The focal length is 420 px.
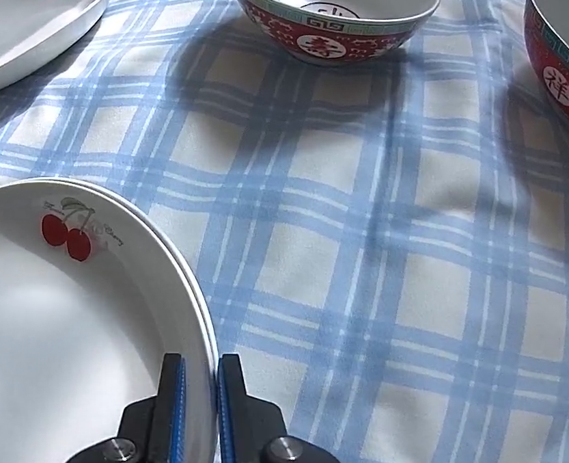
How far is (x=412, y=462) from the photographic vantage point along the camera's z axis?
13.1 cm

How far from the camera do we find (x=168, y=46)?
223mm

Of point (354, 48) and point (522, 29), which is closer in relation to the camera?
point (354, 48)

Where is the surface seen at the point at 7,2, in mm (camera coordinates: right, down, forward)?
(-241, -222, 286)

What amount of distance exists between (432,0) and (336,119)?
0.086m

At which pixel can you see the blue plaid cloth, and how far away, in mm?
(404,284), 159 mm

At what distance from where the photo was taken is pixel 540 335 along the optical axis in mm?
147

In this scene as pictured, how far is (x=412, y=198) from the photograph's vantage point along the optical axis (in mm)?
173

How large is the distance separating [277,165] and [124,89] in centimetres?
9.9

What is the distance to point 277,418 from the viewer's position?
0.092m

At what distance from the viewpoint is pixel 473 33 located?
21.8 centimetres

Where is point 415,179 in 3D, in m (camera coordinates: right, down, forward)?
(0.057, -0.023, 0.177)

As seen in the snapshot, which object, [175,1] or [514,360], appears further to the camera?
[175,1]

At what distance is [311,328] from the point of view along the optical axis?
0.155 m

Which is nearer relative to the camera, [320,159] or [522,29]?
[320,159]

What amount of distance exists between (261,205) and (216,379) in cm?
8.4

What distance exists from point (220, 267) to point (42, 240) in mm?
79

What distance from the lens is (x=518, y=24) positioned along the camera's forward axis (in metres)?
0.223
